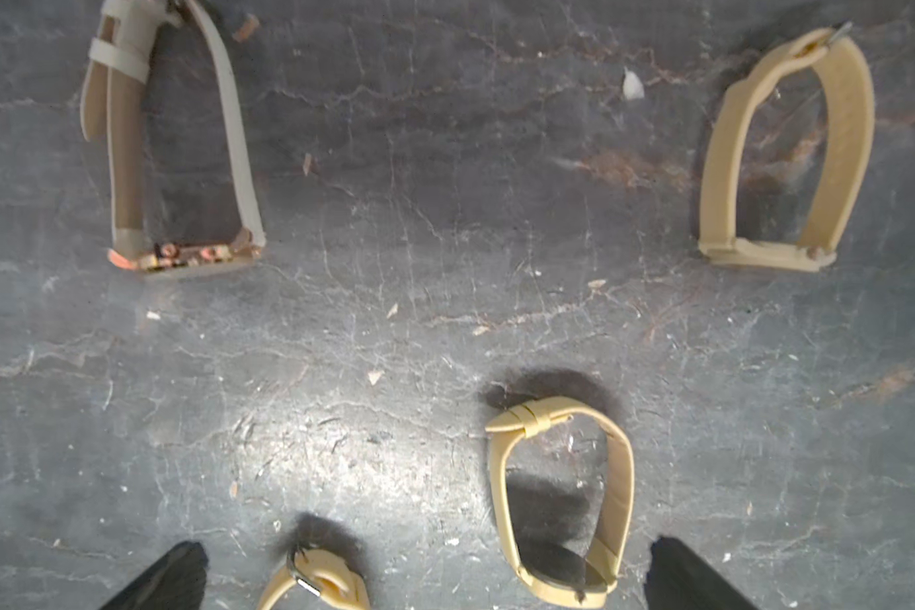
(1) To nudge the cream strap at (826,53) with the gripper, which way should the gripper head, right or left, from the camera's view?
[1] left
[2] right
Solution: [2]
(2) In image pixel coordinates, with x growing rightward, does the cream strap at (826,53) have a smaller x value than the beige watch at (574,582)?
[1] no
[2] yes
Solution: [1]
